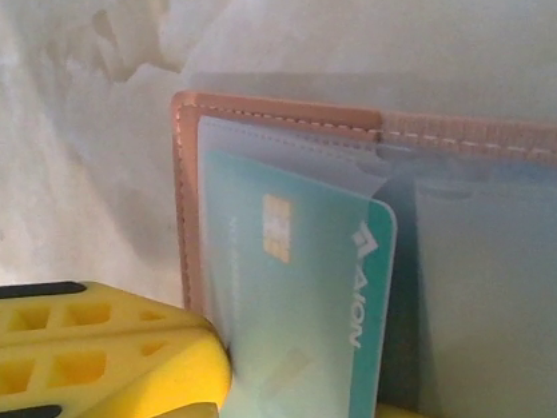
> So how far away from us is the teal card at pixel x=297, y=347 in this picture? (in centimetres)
Depth: 8.9 cm.
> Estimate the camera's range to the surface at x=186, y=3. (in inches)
The surface at x=186, y=3 sits about 4.8 in away.
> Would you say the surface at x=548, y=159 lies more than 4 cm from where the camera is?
Yep.
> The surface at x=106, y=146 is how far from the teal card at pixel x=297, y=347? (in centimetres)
It's about 9.9 cm.
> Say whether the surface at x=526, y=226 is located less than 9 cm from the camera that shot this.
Yep.
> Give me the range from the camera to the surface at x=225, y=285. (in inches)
4.2 in, roughly.
